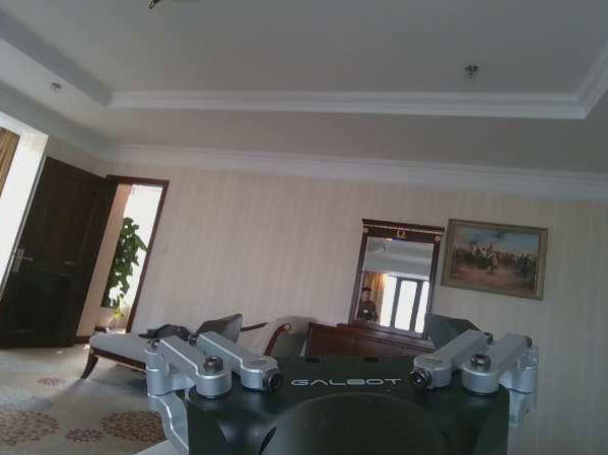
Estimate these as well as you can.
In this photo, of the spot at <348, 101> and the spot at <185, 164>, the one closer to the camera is the spot at <348, 101>.
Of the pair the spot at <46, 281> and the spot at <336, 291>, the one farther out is the spot at <46, 281>.
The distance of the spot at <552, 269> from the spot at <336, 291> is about 183 cm.
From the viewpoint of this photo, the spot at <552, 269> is 321 cm away.
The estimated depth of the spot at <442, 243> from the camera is 351 cm.
